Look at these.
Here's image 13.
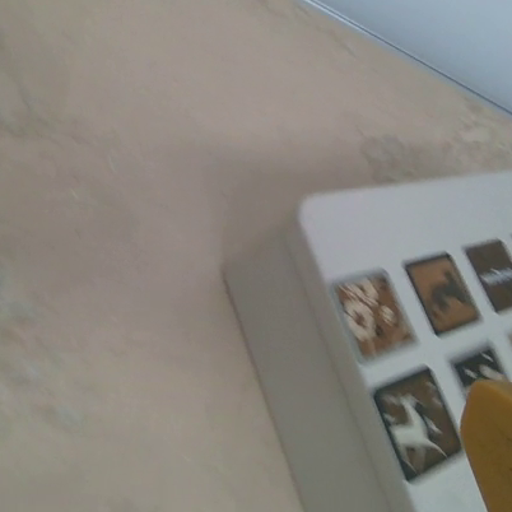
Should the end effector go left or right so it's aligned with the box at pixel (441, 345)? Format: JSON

{"result": "right"}

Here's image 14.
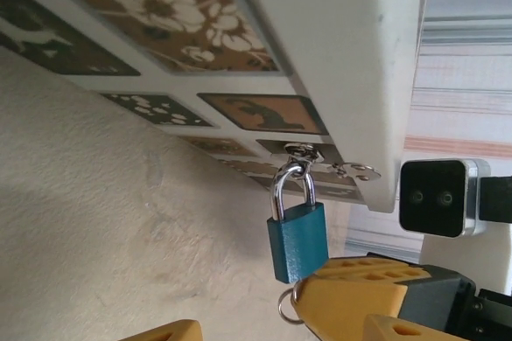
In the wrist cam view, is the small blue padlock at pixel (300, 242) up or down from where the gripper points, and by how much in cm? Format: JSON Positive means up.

{"up_cm": 0.6}

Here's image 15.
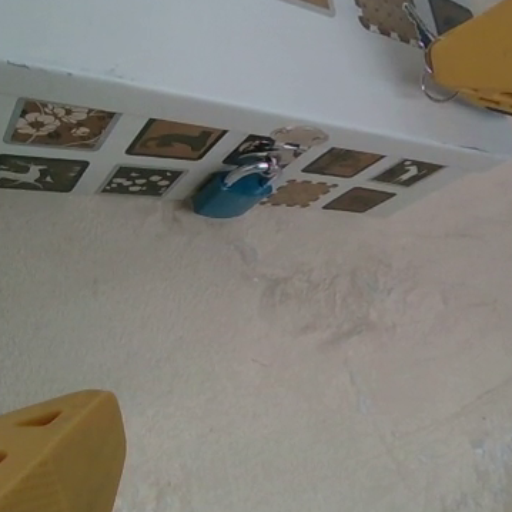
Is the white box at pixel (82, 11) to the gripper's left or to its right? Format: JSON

{"result": "left"}

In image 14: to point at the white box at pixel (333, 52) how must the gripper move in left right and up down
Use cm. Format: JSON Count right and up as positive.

{"right_cm": 0.8, "up_cm": 7.0}

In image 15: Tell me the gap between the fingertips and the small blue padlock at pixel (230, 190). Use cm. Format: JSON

{"result_cm": 13.6}

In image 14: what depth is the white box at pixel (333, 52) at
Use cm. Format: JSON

{"result_cm": 5.3}

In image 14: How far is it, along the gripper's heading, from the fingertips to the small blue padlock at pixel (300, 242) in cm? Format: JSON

{"result_cm": 3.7}

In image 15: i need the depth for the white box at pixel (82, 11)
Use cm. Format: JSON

{"result_cm": 14.8}

